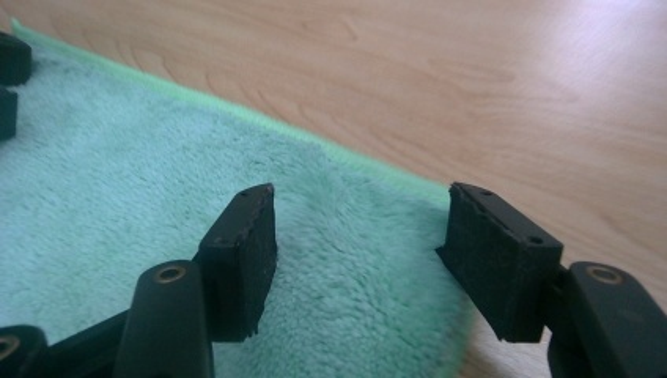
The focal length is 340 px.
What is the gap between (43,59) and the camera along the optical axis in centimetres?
18.3

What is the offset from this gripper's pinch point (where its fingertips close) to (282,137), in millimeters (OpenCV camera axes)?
(-28, -26, 16)

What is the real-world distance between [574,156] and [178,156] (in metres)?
0.152

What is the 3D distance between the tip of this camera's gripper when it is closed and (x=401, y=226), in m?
0.020

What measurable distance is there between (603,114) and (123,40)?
0.760 ft

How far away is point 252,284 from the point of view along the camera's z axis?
7.3 centimetres

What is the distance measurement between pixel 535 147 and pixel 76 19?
25.4 cm

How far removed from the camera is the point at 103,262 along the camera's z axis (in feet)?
0.392

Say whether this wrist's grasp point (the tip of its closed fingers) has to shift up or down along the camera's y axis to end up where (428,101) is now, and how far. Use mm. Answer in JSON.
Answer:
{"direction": "up", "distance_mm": 43}

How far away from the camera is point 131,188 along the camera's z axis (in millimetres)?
135

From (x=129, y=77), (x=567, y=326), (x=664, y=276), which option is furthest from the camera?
(x=129, y=77)

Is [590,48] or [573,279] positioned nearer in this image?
[573,279]

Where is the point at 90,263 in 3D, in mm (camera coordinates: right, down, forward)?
(-86, 27, 120)

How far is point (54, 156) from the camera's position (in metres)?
0.147

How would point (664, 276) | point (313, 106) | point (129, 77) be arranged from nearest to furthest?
1. point (664, 276)
2. point (313, 106)
3. point (129, 77)

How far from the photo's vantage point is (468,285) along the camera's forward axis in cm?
8.2

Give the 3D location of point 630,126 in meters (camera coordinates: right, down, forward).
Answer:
(0.111, -0.023, 0.126)

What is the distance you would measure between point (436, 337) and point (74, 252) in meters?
0.126

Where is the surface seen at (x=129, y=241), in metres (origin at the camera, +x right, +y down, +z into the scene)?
(-0.073, 0.019, 0.123)

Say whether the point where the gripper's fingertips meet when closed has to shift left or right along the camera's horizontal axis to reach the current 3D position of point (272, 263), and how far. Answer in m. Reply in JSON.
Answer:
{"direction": "left", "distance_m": 0.025}

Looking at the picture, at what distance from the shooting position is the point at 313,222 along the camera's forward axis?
0.099 m

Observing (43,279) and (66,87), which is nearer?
(43,279)

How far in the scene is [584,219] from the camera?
0.362 ft

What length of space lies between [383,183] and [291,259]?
0.036 meters

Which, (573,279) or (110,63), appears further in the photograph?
(110,63)

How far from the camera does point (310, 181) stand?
0.108 meters

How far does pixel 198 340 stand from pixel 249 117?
0.353 ft
